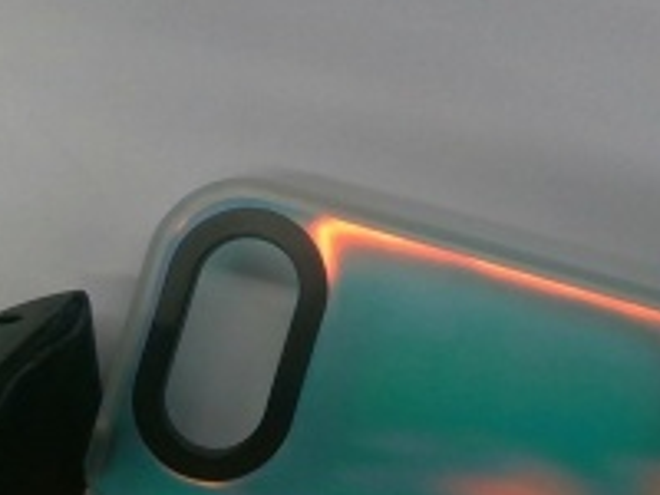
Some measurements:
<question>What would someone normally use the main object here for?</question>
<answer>Protecting a phone.</answer>
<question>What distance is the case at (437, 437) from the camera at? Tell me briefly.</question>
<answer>0.106 m, roughly.</answer>
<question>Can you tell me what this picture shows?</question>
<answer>A translucent, teal-tinted phone case with a glowing orange streak lies on a plain grey surface, with a dark gripper finger at the left edge.</answer>
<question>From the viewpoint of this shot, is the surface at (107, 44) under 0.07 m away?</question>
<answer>nope</answer>
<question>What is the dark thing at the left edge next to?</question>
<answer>It is next to the corner of the phone case that has the oval camera cutout.</answer>
